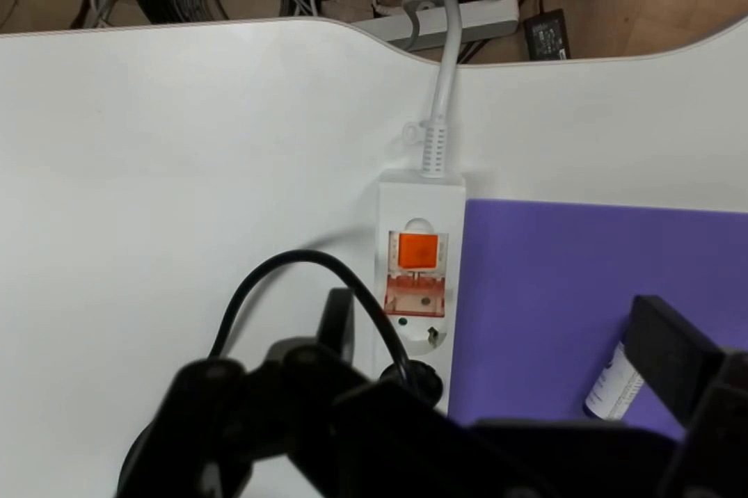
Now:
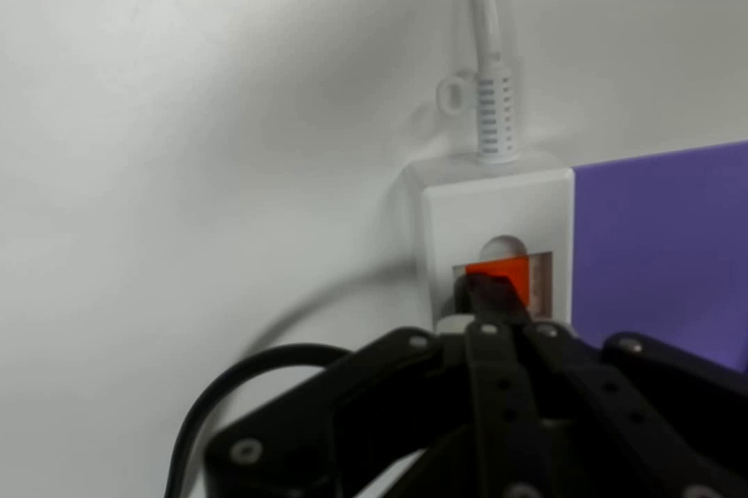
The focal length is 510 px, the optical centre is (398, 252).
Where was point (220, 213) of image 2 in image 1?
[267, 177]
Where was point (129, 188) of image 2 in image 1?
[219, 152]
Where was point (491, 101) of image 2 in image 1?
[430, 140]
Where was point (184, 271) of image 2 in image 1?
[239, 208]
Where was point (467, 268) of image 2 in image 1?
[400, 235]
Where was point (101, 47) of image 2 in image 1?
[223, 72]
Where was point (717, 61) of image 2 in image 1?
[584, 144]
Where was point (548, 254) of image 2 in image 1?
[446, 235]
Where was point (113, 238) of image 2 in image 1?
[203, 180]
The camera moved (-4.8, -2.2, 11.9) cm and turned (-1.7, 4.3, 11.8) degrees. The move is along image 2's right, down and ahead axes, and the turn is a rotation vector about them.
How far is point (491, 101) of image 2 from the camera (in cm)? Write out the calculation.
Match in image 1: (430, 140)
Lens distortion: small
Without the rotation = (430, 140) rotated by (1.7, -4.3, -11.8) degrees = (367, 124)
Parallax in x = 367 - 491 = -124 px
Pixels from centre = 367 - 398 = -31 px
Depth = (focal length · move right - pixels from centre · move ahead) / parallax = (510 · (-4.8) - (-31) · 11.9) / (-124) = (-2448 - (-368.9)) / (-124) = -2079.1 / (-124) = 16.8 cm
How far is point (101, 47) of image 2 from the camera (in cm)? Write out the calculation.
Match in image 1: (223, 72)
Lens distortion: small
Without the rotation = (223, 72) rotated by (1.7, -4.3, -11.8) degrees = (141, 94)
Parallax in y = 94 - 47 = 47 px
Pixels from centre = 94 - 252 = -158 px
Depth = (focal length · move down - pixels from centre · move ahead) / parallax = (510 · (-2.2) - (-158) · 11.9) / 47 = (-1122 - (-1880.2)) / 47 = 758.2 / 47 = 16.1 cm
